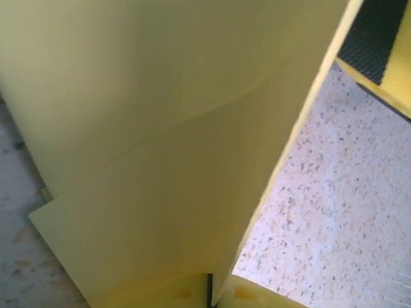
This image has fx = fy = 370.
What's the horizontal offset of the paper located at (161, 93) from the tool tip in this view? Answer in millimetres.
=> 12 left
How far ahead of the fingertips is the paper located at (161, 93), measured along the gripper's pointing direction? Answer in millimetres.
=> 13
